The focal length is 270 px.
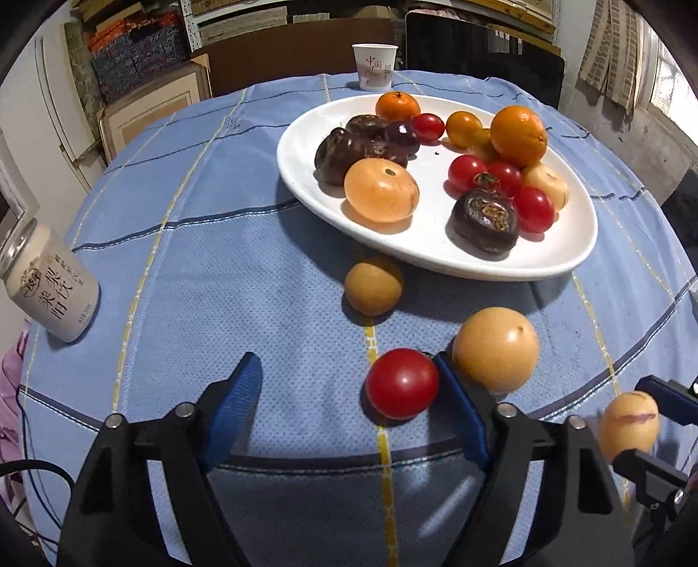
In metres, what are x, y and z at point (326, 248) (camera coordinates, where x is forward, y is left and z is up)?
(0.160, 0.011, 0.024)

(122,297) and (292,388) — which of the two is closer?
(292,388)

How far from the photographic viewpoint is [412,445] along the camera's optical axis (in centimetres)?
10.0

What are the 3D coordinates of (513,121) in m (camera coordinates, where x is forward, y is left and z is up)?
(0.130, -0.115, 0.114)

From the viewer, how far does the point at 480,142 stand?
177 millimetres

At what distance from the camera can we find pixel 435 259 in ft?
0.346

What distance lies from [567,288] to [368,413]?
155 millimetres

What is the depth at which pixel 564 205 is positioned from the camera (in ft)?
0.468

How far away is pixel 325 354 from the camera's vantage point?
125mm

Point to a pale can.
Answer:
[48,284]

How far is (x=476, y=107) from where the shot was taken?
1.055 feet

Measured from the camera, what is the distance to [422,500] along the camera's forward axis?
0.277ft

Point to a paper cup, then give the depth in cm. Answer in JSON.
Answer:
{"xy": [375, 66], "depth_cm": 30.6}

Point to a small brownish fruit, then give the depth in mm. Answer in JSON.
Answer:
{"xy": [373, 288], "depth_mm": 119}

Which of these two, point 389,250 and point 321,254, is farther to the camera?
point 321,254

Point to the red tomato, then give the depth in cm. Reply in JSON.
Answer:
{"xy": [402, 384], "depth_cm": 9.2}

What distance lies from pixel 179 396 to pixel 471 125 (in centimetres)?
29.3

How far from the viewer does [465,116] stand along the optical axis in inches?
7.40

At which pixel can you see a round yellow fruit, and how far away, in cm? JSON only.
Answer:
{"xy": [495, 349], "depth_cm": 8.8}

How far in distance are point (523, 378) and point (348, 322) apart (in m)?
0.087

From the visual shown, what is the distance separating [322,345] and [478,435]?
0.083 meters

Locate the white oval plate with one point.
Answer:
(306,183)

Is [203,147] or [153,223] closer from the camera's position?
[153,223]
